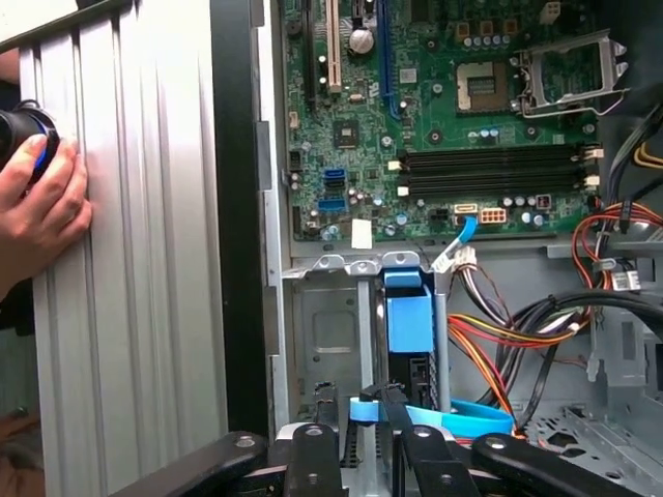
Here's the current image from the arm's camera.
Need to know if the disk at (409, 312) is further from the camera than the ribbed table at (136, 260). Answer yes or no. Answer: No.
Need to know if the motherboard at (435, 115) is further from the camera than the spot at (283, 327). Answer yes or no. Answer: Yes.
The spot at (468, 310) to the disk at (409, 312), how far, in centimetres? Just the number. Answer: 17
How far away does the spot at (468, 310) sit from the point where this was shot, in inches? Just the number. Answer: 14
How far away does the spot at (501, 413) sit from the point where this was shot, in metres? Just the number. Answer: 0.21
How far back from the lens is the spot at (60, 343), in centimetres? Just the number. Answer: 38
